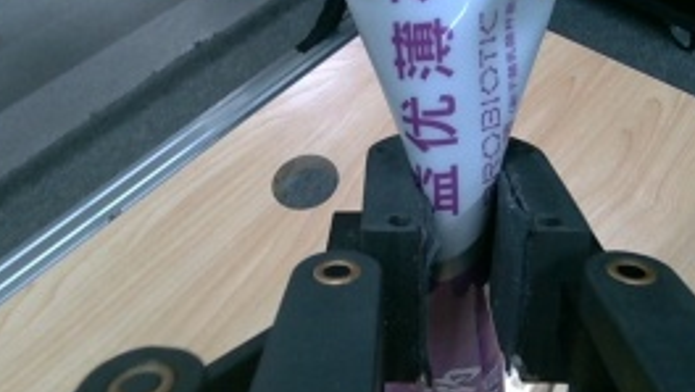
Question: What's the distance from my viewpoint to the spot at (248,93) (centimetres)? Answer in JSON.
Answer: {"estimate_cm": 138.5}

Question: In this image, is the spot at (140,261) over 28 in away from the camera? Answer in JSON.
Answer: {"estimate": false}

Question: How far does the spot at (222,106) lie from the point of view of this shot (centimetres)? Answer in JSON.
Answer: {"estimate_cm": 136.8}

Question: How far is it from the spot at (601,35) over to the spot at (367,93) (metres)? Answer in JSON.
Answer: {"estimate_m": 1.104}

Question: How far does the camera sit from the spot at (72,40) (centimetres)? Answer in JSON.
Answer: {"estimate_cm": 156.3}

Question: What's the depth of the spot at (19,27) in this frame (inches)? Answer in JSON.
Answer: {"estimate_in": 64.1}

